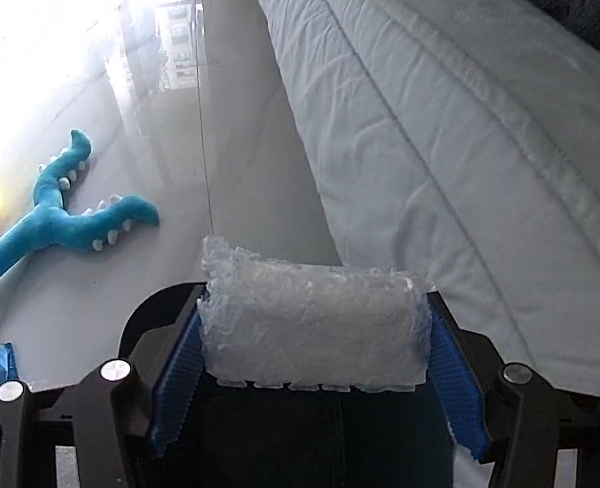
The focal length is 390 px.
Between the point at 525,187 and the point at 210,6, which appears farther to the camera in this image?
the point at 210,6

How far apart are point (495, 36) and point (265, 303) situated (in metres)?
0.231

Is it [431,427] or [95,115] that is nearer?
[431,427]

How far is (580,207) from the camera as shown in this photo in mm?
146

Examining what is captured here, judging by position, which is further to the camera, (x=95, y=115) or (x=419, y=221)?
(x=95, y=115)

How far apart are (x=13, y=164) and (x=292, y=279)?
0.824m

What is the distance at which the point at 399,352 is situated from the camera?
4.01 inches

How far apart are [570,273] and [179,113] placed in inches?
29.95

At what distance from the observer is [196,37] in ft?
2.946

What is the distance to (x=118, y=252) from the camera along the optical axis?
22.89 inches

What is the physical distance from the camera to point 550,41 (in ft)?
0.684

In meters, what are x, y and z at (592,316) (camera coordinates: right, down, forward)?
(0.127, 0.037, 0.135)

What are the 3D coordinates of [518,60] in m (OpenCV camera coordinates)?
(0.135, -0.109, 0.195)

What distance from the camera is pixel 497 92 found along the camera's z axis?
0.601 ft

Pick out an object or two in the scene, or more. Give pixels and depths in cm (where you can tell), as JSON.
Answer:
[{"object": "dark round bin", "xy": [293, 487]}, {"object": "bed", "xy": [446, 104], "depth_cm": 21.2}, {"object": "blue plush toy", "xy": [64, 219], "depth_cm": 55.1}]

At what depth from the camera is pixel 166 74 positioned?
0.810m

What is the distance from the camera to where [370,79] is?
11.17 inches

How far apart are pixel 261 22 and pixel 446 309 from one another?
3.514ft
